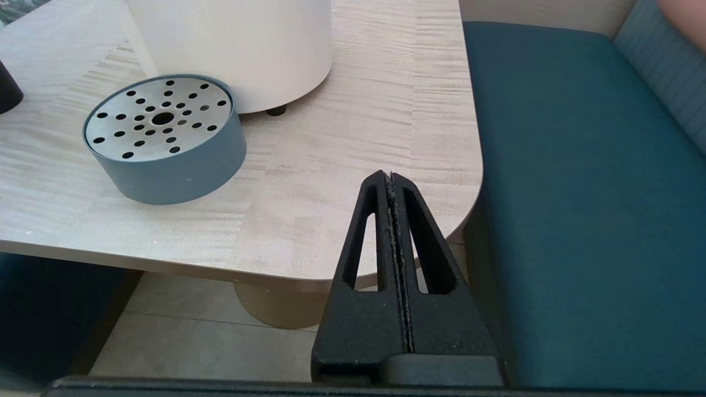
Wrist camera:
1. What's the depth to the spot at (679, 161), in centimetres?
78.0 centimetres
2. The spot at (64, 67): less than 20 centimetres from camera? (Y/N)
N
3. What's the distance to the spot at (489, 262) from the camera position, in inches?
26.7 inches
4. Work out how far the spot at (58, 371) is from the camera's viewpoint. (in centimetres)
81.8 centimetres
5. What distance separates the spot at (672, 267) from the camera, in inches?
24.0 inches
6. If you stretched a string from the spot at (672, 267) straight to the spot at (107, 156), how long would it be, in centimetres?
83.3 centimetres
